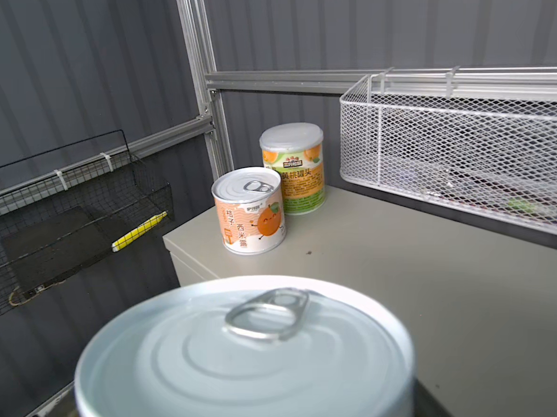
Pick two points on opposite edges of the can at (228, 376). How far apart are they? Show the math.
Physical size ≈ 7.5 cm
Opposite edges: (75, 376), (413, 376)
Size in the image = 413 - 75 = 338 px
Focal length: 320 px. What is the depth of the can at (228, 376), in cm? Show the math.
Depth = focal length × physical size / size in the image = 320 × 7.5 / 338 = 7.1 cm
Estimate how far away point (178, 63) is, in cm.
72.2
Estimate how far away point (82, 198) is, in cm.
62.7
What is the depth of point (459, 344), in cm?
21.6
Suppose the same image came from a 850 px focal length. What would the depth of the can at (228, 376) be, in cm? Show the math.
Depth = focal length × physical size / size in the image = 850 × 7.5 / 338 = 18.9 cm
